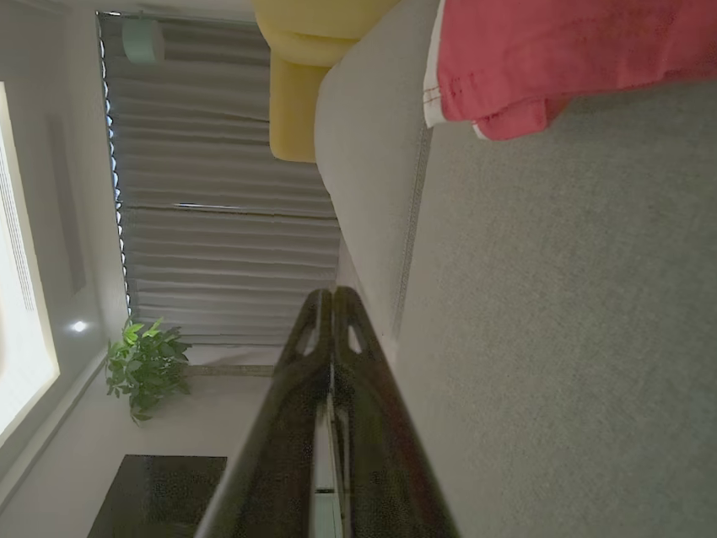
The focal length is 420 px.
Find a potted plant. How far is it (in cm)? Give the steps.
Location: (146, 355)
Edge pixels: (107, 391), (182, 342)
Apparent size = sqrt((182 - 107)**2 + (391 - 342)**2) = 90 px
Physical size ~ 71.1 cm
Depth = focal length * physical size / apparent size = 420 * 71.1 / 90 = 331.8 cm
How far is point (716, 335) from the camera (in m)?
0.119
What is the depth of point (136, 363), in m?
3.298
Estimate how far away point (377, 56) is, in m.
0.735
